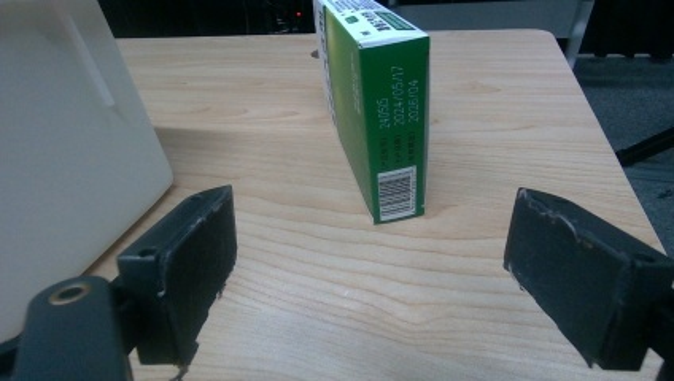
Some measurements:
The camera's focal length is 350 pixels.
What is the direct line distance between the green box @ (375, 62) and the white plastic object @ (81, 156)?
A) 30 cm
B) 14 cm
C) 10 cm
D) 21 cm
B
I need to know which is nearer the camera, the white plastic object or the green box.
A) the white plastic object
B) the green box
B
